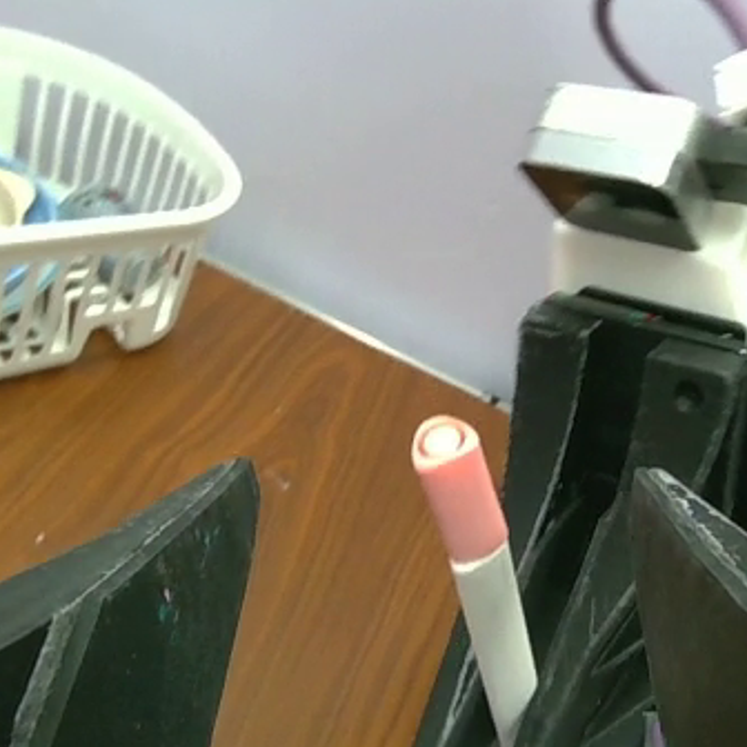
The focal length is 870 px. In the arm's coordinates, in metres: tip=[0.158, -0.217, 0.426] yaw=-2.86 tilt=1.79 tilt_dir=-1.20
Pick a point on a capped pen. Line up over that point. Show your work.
Capped pen: at (496, 610)
Going straight down, the gripper lands: below the picture
Offset right in the picture ≈ 0.029 m
Offset up in the picture ≈ 0.013 m
Picture right, in the arm's axes = (cos(yaw), sin(yaw)) = (cos(-2.86), sin(-2.86)) = (-0.961, -0.278)
Picture up, in the arm's axes = (-sin(yaw), cos(yaw)) = (0.278, -0.961)
Move = offset right × picture right + offset up × picture up = 0.029 × (-0.961, -0.278) + 0.013 × (0.278, -0.961) = (-0.024, -0.021) m
New position = tip + move = (0.158, -0.217) + (-0.024, -0.021) = (0.134, -0.238) m
Length of the move = √((-0.024)² + (-0.021)²) = 0.032 m
Lined up to begin with (within 0.02 m)? 0.032 ≥ 0.02, so no
